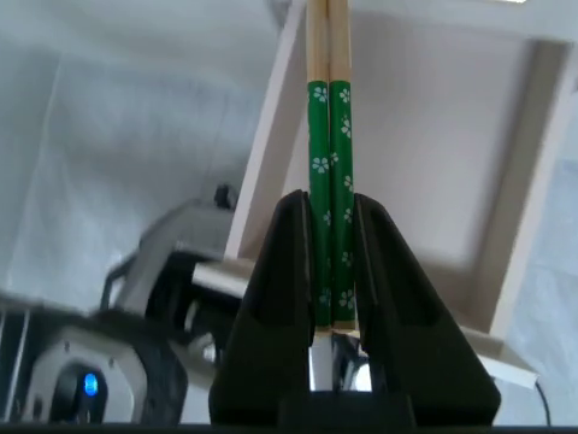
Verify: the spot at (206, 156) has smaller depth from the camera than the drawer at (435, 157). No
what depth is the spot at (507, 298) at
(in centimetres) Answer in a sentence. It's about 45.8 centimetres away.
Could you work out the distance between the spot at (463, 39) and the drawer at (435, 157), in centimetres? Answer in a sentence. That's roughly 18.2 centimetres.
At what distance from the camera does the spot at (98, 274) appear, in centimetres? Tell me briefly. About 119.0 centimetres from the camera.
How far are the spot at (206, 156) and the spot at (98, 274) from each other, in centimetres? Tell me briefly. roughly 49.3 centimetres
What's the distance from my viewpoint to the spot at (422, 206), in centimetres? Tell me briefly. Roughly 62.3 centimetres from the viewpoint.
Distance between the spot at (459, 263) and the spot at (507, 298) please
(in centimetres) Tell me briefly. approx 15.4 centimetres
